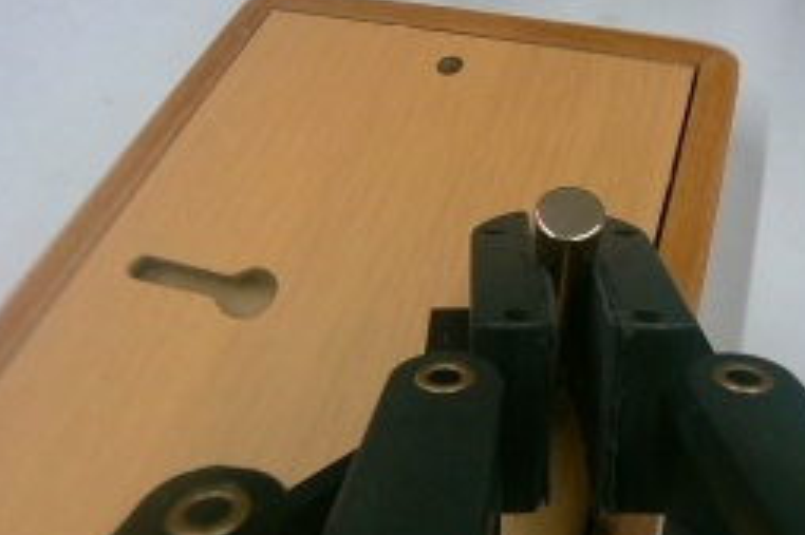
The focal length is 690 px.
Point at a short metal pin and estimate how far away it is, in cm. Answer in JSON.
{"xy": [568, 216], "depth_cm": 9.3}
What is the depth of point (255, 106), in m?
0.15
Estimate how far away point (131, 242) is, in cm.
13.3
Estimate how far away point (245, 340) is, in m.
0.12
